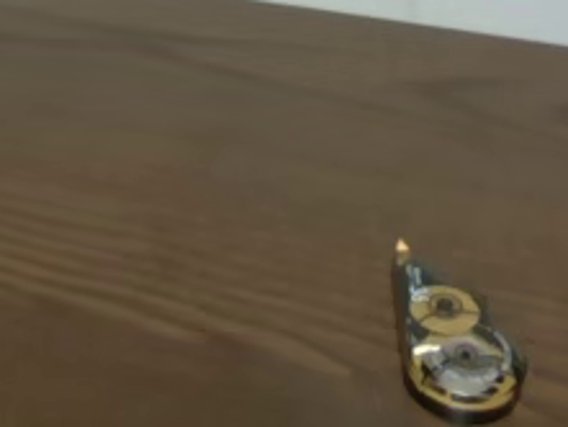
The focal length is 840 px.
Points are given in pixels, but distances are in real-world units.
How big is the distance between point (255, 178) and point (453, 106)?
0.481ft

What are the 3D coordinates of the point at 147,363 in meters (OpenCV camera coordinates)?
(-0.053, 0.058, 0.334)

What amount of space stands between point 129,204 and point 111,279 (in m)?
0.06

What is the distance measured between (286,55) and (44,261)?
0.24 metres

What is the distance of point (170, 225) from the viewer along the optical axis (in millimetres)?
406

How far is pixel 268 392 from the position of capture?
0.33 m

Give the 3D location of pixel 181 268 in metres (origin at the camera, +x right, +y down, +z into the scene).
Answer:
(-0.046, 0.024, 0.380)

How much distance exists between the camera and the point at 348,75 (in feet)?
1.76

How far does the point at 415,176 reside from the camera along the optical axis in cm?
44.8

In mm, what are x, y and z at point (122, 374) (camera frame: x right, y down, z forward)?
(-62, 61, 329)

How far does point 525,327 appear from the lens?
35.9 centimetres

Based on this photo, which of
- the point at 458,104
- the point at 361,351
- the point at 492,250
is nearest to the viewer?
the point at 361,351

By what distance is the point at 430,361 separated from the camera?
0.33 m

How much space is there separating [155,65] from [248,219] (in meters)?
0.17

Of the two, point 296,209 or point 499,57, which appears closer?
point 296,209

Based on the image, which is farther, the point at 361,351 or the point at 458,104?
the point at 458,104

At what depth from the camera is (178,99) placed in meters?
0.50

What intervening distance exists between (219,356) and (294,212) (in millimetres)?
103

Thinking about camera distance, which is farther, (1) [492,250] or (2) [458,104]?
(2) [458,104]

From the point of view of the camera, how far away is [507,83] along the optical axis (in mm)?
539

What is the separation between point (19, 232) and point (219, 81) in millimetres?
180

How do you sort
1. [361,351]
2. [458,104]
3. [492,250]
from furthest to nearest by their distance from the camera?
[458,104], [492,250], [361,351]

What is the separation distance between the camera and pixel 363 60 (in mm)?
558
